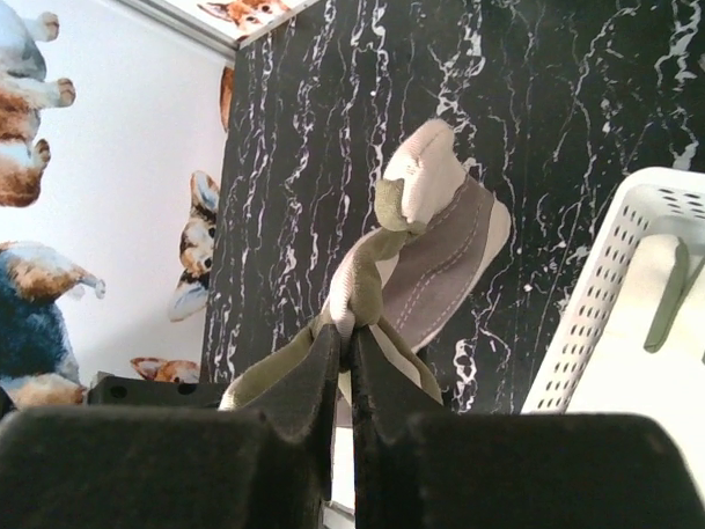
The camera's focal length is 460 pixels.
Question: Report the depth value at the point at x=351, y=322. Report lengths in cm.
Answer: Maybe 13.6cm.

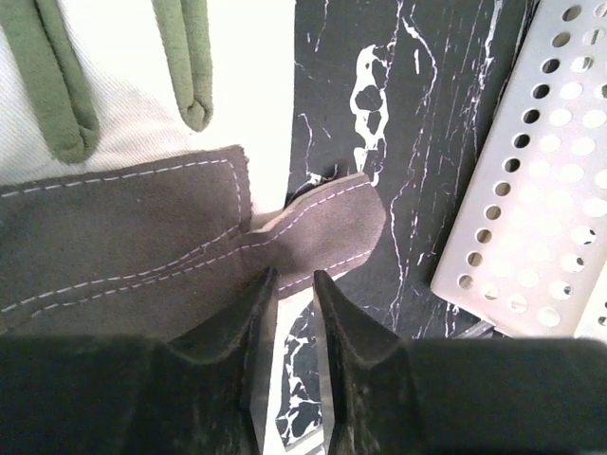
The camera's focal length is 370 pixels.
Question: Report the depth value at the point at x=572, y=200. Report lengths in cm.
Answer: Maybe 19.4cm.

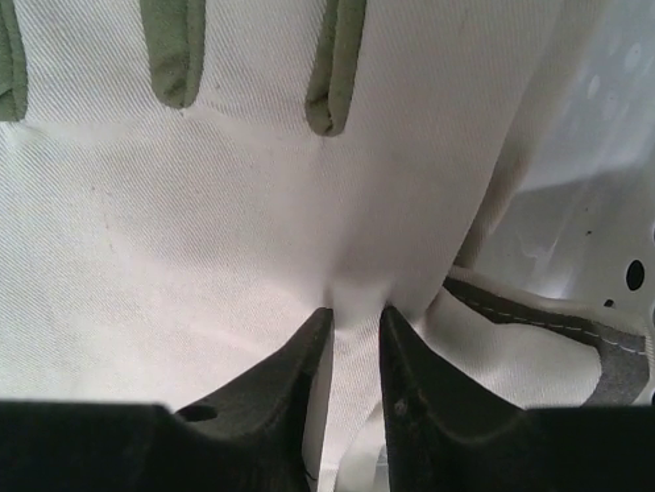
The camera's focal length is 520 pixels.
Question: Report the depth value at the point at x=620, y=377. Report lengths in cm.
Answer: Maybe 12.1cm.

